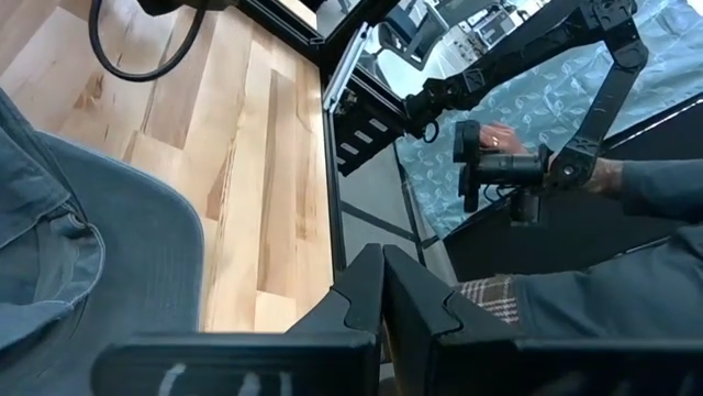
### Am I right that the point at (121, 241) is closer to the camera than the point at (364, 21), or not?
Yes

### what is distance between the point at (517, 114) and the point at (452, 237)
About 0.909 meters

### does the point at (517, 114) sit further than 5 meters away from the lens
No

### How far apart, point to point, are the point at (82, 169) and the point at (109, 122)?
About 0.097 meters

